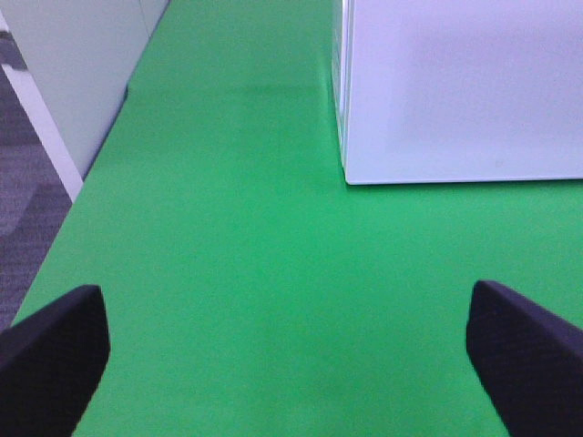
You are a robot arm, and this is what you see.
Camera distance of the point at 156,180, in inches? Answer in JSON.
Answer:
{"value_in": 24.1}
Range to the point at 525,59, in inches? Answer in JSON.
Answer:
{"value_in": 17.8}
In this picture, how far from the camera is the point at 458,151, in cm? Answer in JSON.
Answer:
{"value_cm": 53.0}
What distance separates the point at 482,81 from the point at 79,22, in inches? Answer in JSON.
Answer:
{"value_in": 21.6}
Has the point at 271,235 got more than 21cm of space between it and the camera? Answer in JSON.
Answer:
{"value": true}
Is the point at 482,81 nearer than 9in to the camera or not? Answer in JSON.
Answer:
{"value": false}
